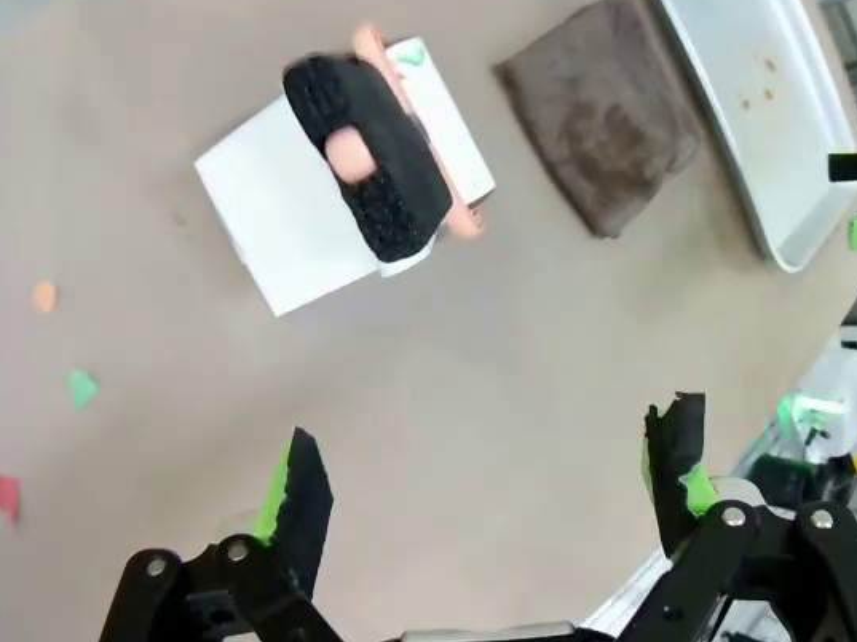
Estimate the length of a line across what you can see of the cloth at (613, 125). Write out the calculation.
True size ≈ 15.7 cm
Edges: (556, 25), (654, 196)
Size in pixels = √((654 - 556)² + (196 - 25)²) = 197 px
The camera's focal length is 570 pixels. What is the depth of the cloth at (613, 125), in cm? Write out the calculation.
Depth = focal length · true size / size in pixels = 570 · 15.7 / 197 = 45.4 cm
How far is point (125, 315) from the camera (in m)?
0.274
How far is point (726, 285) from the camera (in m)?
0.539
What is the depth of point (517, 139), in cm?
41.6
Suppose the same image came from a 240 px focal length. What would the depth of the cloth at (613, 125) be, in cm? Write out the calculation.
Depth = focal length · true size / size in pixels = 240 · 15.7 / 197 = 19.1 cm
